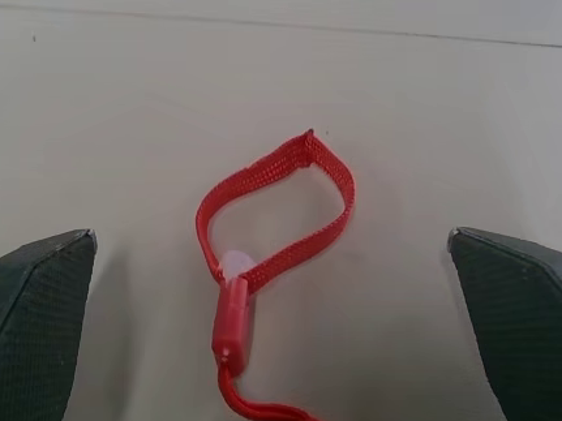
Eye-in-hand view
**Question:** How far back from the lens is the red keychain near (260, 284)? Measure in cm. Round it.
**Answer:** 11 centimeters

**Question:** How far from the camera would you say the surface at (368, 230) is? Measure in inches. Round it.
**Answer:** 5 inches

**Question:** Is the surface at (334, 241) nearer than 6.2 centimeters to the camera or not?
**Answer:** no

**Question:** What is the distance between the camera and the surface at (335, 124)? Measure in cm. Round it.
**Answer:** 15 centimeters

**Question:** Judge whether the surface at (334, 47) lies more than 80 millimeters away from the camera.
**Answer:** yes

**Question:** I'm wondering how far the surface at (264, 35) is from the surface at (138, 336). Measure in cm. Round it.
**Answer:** 13 centimeters

